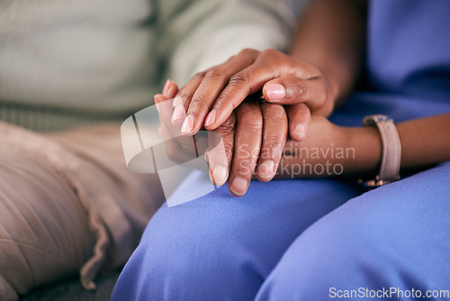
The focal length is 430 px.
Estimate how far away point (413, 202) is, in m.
0.363
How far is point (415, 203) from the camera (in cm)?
36.3
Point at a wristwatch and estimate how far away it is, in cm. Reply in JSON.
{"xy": [387, 150], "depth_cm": 44.1}
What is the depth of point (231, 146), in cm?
40.9
